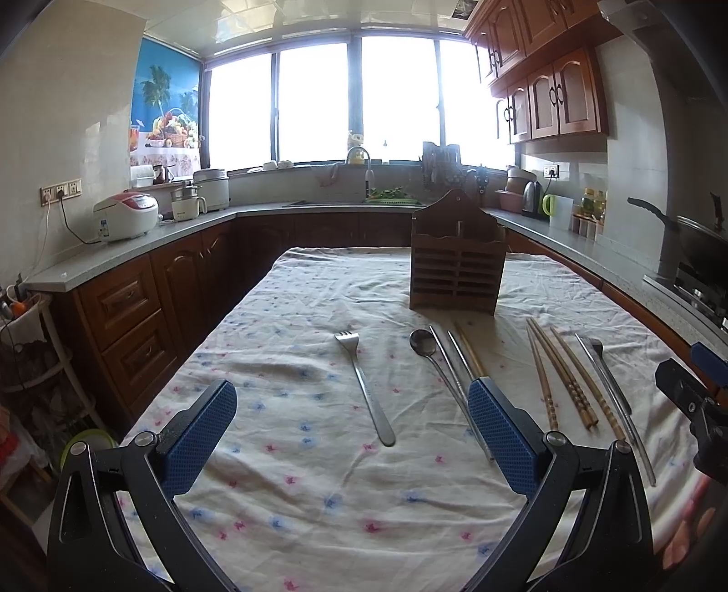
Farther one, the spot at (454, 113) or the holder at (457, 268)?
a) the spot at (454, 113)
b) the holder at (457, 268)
a

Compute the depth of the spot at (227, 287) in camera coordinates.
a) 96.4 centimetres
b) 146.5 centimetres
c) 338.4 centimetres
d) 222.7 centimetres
b

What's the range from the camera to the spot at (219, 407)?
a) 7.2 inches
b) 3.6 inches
b

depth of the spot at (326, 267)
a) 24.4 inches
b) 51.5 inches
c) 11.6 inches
a

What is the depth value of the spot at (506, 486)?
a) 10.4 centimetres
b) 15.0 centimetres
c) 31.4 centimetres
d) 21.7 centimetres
b

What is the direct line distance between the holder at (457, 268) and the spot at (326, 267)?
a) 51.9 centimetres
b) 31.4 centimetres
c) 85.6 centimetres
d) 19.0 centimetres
b

